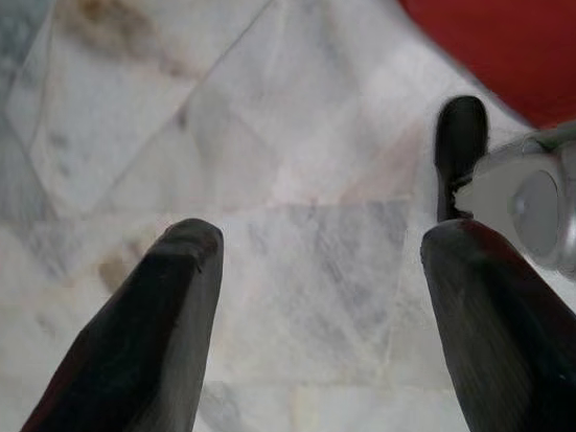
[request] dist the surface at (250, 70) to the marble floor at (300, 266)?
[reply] 30.1 cm
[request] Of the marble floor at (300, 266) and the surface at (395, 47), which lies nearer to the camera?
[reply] the surface at (395, 47)
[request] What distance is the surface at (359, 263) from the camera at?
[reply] 64.3 cm
